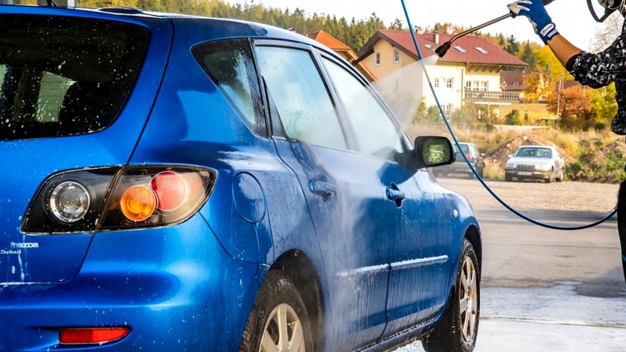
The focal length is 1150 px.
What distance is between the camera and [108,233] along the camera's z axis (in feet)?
9.70

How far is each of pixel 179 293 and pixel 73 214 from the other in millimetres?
340

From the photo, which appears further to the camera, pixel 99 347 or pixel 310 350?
pixel 310 350

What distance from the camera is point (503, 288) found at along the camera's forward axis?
10.4 m

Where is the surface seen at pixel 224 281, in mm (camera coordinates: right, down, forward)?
(-238, 284, 3104)

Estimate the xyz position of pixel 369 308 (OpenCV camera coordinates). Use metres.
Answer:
(0.22, 0.51, 4.41)

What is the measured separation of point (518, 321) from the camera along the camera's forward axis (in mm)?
7668

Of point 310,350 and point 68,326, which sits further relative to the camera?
point 310,350

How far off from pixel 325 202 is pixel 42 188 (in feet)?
4.02

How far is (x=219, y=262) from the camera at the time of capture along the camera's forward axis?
3084 mm

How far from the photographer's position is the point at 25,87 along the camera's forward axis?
10.4ft

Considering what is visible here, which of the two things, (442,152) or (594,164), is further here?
(594,164)

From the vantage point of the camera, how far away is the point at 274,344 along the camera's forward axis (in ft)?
11.5

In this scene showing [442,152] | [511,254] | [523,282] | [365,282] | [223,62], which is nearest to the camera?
[223,62]

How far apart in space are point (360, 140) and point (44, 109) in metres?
1.87

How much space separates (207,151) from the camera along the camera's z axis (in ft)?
10.5

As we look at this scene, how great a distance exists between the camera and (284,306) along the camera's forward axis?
3.57 metres

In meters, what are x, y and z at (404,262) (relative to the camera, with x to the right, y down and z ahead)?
(0.39, 0.36, 4.85)

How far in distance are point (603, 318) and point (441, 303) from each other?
2791mm

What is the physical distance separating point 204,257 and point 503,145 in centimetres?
7653

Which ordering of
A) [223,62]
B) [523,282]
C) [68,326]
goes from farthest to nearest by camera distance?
[523,282] → [223,62] → [68,326]

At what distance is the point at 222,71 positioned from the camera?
3.58 meters

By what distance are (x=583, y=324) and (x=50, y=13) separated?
5.09 m
